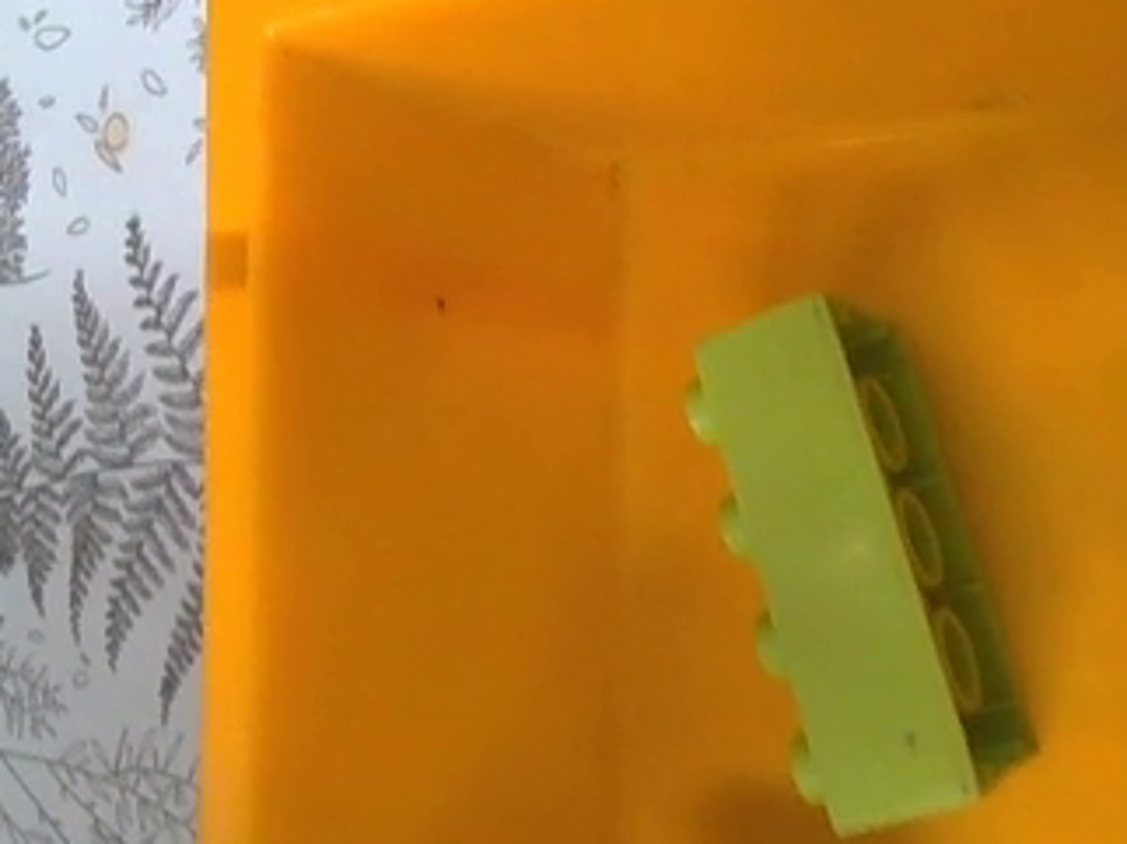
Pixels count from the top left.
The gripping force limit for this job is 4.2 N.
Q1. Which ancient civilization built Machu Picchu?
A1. The Inca

Q2. Need to know how long the long lime lego @ (855, 565) is before moving on. Report lengths in cm.
A2. 6.3 centimetres

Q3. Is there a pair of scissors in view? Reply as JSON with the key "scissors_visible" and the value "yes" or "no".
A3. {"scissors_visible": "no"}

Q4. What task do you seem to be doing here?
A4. Possibly picking up or placing a toy brick

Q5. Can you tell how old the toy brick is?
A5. No, I can't tell the brick's age from a photo.

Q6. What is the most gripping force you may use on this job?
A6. I may use at most 4.2 N of gripping force.

